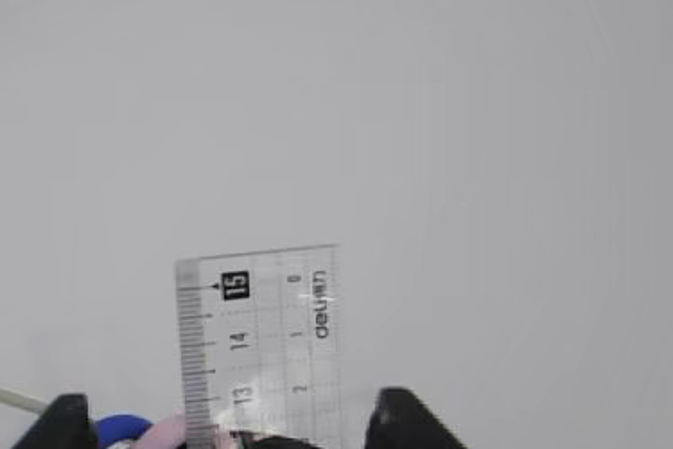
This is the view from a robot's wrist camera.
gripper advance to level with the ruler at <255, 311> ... 3.0 centimetres
